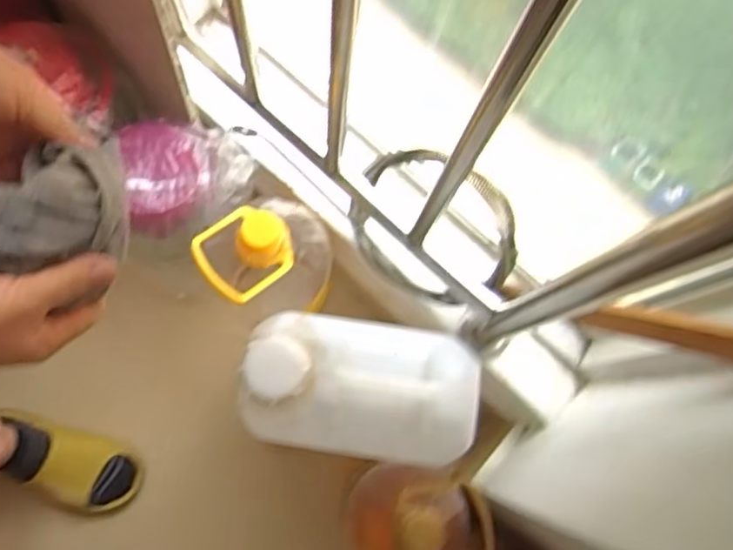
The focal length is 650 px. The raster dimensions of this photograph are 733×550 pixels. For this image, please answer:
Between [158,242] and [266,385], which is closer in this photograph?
[266,385]

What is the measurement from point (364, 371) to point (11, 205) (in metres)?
0.40

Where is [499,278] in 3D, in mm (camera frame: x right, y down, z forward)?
(155, 5, 770)

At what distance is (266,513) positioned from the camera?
3.271 ft

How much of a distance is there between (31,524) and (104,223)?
0.80m

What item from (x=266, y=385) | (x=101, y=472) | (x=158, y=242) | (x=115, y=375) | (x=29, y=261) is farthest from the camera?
(x=115, y=375)

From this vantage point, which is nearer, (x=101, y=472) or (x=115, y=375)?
(x=101, y=472)

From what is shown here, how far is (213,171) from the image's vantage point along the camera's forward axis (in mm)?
767

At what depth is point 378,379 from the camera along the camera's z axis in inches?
26.50

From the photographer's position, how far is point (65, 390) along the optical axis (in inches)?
38.81

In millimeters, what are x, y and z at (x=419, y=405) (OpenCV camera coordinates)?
(54, 134, 670)

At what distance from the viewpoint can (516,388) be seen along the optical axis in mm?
812

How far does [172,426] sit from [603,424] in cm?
64.6

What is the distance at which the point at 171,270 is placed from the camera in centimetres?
94.3

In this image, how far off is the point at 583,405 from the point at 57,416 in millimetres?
760

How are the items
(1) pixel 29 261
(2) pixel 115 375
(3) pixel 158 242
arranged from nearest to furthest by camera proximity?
(1) pixel 29 261 → (3) pixel 158 242 → (2) pixel 115 375

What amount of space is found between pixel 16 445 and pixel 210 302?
12.61 inches

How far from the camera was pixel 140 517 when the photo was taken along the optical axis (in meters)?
0.99

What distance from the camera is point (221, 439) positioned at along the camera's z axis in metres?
1.01

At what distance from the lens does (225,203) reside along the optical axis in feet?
2.66

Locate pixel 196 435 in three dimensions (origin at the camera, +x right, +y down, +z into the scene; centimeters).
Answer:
(-26.7, 25.3, 101.3)

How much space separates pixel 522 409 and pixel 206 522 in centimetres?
51.9

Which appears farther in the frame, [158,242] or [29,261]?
[158,242]
